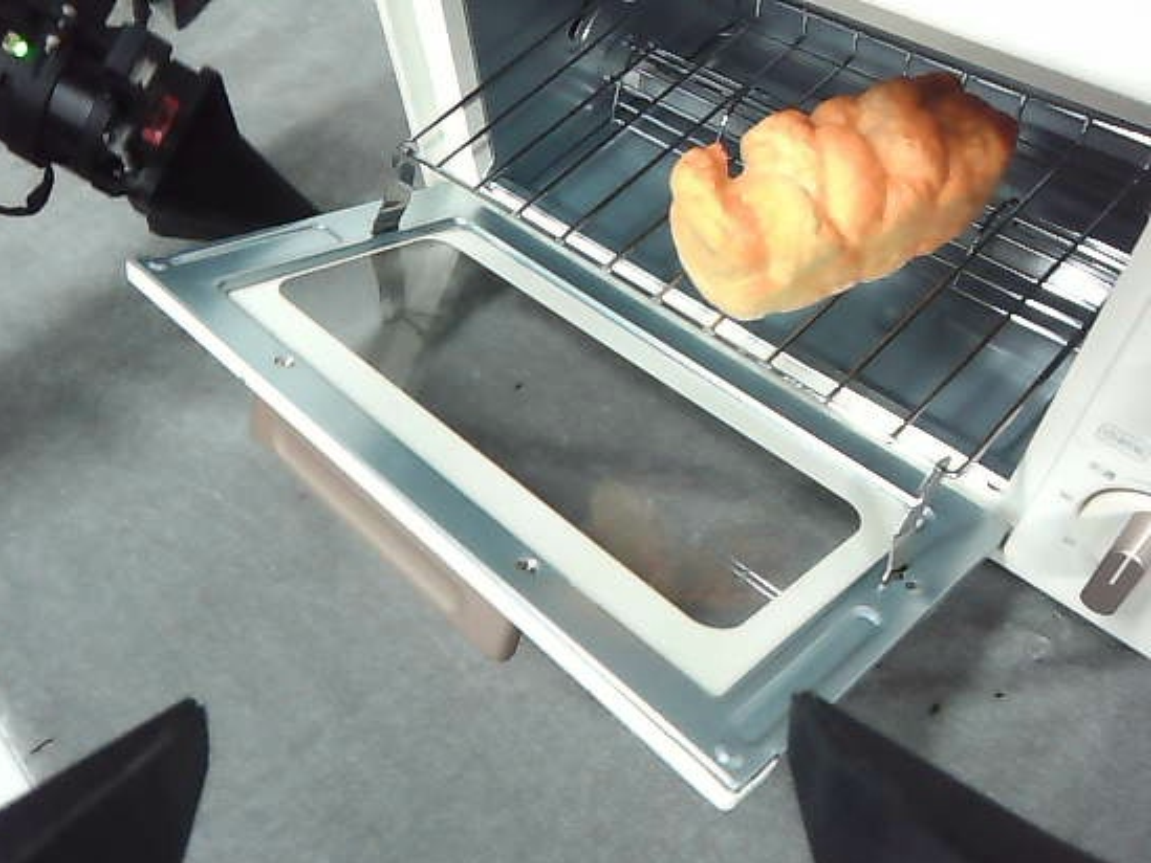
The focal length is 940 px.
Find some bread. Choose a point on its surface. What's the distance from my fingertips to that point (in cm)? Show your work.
Where the fingertips would meet: pixel (504, 726), depth ≈ 12.3 cm
Bread: pixel (848, 191), depth ≈ 29.1 cm
Ahead = object depth − fingertip depth = 29.1 − 12.3 = 16.8 cm
Right of the fingertips ≈ 10.6 cm
Down from the fingertips ≈ -12.4 cm
Straight-line distance = √(ahead² + right² + down²) = √(16.8² + 10.6² + (-12.4)²) = 23.4 cm
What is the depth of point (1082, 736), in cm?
31.8
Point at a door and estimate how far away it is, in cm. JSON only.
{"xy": [502, 482], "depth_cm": 28.9}
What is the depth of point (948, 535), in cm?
32.0
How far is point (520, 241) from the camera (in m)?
0.434
